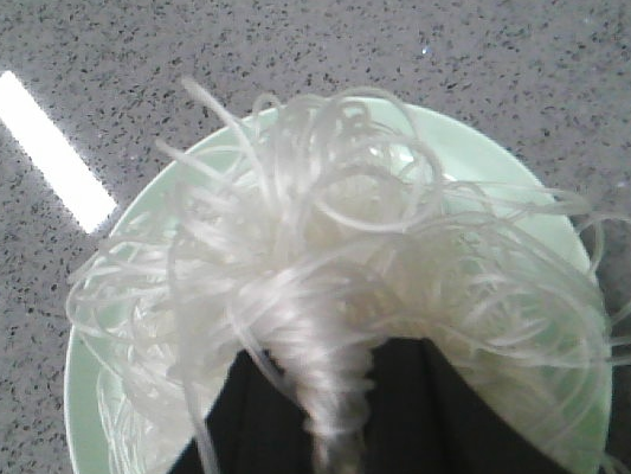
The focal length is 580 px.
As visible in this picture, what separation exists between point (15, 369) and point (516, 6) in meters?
0.254

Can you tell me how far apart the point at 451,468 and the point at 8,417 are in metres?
0.216

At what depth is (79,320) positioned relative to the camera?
23.4 centimetres

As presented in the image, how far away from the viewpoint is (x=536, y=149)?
21.5 cm

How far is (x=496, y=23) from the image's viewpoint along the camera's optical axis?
0.240 metres

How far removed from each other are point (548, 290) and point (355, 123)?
0.272 ft

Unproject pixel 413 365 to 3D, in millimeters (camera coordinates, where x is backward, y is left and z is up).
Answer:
(-99, -17, -22)

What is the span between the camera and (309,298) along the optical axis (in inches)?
4.21

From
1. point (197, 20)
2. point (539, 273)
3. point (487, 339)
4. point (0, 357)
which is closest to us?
point (487, 339)

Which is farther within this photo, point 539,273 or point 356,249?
point 539,273

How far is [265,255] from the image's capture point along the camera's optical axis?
124 mm

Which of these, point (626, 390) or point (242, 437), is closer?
point (242, 437)

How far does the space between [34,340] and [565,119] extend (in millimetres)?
228

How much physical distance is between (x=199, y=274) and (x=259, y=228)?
0.017m

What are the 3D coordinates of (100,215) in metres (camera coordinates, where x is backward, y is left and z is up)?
(-0.259, 0.095, 0.010)

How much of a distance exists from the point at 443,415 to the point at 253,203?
0.066 metres

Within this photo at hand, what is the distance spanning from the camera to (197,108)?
265mm

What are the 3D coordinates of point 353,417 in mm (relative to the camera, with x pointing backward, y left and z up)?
(-90, -6, -28)

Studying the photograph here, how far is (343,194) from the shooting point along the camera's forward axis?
0.135 meters

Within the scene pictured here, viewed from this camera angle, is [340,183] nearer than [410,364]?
No

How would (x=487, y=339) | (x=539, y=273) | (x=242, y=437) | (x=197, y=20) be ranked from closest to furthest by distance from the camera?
(x=242, y=437)
(x=487, y=339)
(x=539, y=273)
(x=197, y=20)

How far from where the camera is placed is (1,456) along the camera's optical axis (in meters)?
0.231

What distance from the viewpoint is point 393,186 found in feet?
0.464
